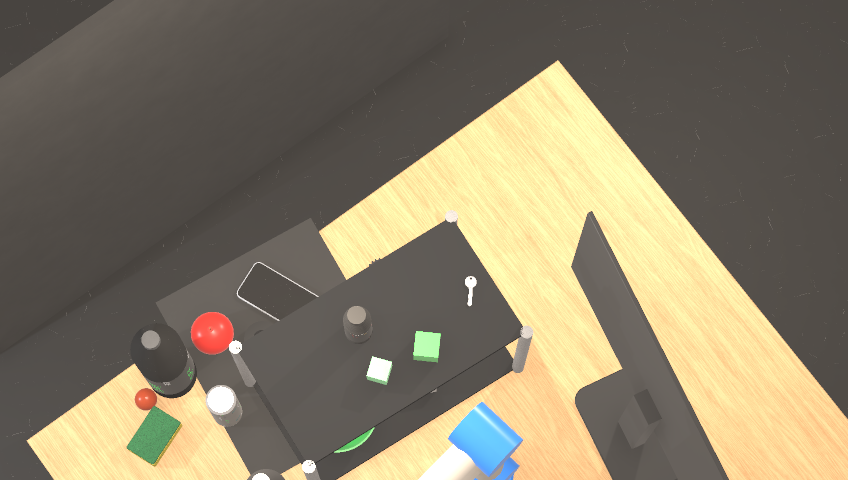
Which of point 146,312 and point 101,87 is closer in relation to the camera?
point 101,87

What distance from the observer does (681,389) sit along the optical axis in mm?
3136

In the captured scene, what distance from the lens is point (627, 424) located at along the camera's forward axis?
11.623 feet

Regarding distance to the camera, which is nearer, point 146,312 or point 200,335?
point 200,335

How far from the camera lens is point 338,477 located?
3.60 m

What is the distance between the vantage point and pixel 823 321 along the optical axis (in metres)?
4.33

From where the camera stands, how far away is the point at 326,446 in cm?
330.7

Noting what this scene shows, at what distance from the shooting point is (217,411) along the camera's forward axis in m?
3.50

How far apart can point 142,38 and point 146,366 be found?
1.793 feet

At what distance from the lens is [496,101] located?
445.2cm

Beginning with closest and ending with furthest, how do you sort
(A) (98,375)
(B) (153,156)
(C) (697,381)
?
(C) (697,381) → (B) (153,156) → (A) (98,375)

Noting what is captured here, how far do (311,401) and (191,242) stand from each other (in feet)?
3.68

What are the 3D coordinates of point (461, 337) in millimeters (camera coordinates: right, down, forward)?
(62, 161, 3353)

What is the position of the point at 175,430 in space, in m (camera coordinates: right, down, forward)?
(-0.439, 0.337, 3.596)

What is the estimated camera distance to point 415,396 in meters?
3.33

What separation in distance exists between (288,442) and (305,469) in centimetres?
31.7

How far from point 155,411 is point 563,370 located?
0.73 m
